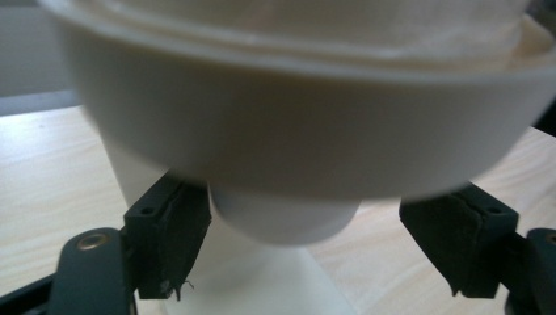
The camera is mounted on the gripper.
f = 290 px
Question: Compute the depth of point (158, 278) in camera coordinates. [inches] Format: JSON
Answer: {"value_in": 2.6}

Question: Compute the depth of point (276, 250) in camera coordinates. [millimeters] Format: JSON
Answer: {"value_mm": 217}

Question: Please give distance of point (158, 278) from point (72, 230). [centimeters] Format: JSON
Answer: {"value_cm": 20.8}

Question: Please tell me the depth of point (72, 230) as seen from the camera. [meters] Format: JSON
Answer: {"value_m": 0.223}

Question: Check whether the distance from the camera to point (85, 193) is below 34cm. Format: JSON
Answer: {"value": true}

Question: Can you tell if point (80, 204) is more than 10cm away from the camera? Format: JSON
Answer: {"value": true}

